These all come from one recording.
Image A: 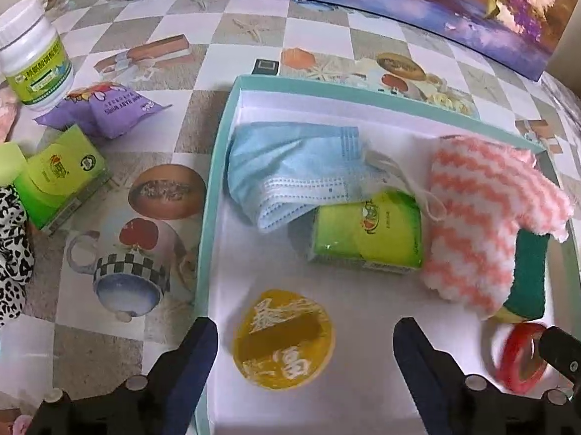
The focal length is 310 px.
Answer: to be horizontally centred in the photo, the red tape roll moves left.
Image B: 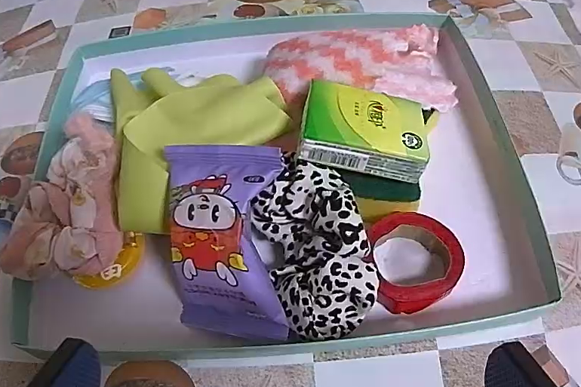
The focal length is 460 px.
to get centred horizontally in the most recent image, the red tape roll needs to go left.
